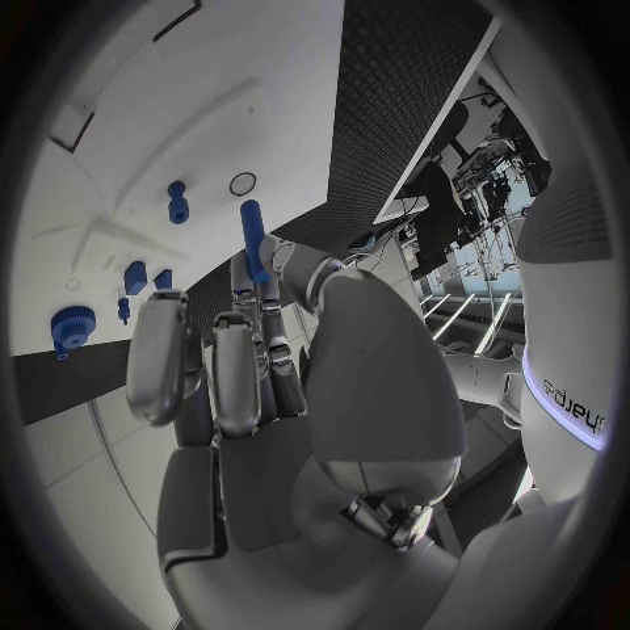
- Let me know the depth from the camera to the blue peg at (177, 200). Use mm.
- 82 mm
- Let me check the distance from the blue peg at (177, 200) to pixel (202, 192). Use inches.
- 1.1 in
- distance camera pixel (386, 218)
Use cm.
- 47.8 cm
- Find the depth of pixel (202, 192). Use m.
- 0.104 m
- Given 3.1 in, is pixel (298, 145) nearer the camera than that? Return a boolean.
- False
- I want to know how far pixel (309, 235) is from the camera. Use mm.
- 320 mm
